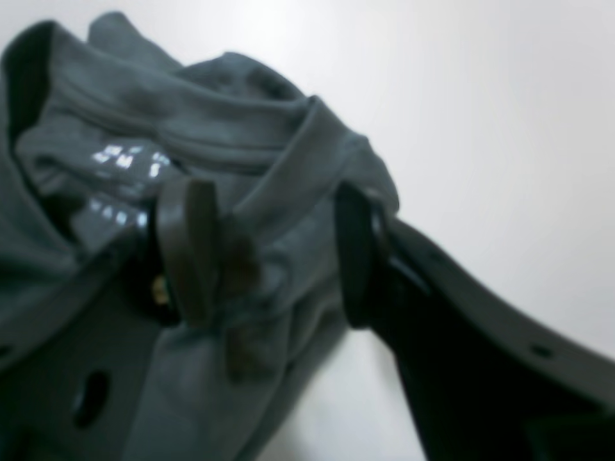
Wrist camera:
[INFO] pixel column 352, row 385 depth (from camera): 0.183 m
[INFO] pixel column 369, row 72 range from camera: 0.172 m
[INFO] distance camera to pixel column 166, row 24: 0.175 m
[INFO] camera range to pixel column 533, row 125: 0.171 m
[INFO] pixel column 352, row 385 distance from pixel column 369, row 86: 0.150 m
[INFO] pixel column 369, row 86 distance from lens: 0.173 m
